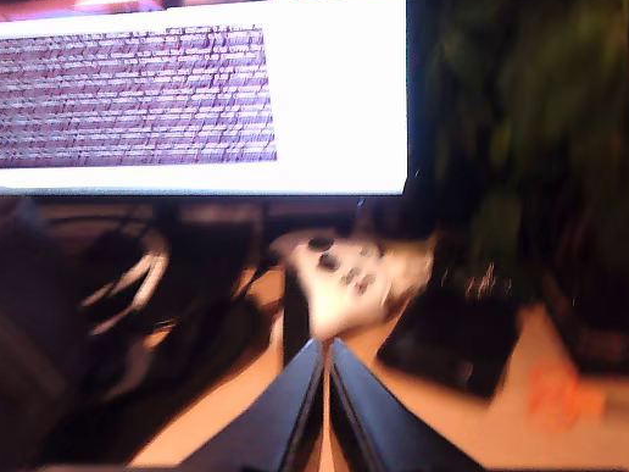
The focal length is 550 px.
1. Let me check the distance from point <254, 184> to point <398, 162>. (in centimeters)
13 cm
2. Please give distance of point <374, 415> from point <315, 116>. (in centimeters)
36 cm
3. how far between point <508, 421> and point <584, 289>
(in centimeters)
13 cm
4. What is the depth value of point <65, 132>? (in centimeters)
48 cm
